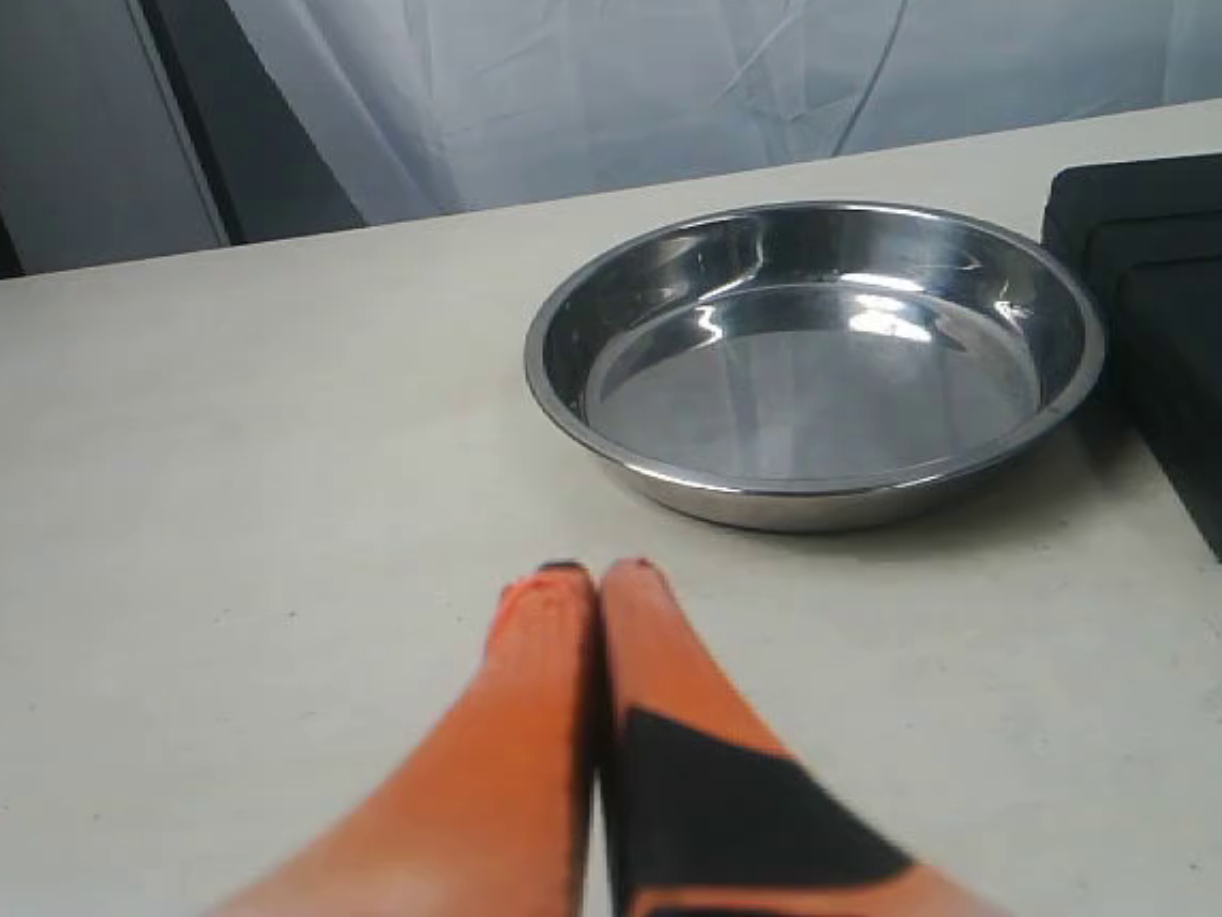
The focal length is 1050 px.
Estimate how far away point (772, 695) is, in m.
0.333
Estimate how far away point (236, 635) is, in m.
0.394
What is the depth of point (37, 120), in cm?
89.8
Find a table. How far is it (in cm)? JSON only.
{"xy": [227, 445], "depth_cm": 50.4}
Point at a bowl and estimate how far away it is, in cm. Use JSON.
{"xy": [815, 353], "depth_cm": 49.6}
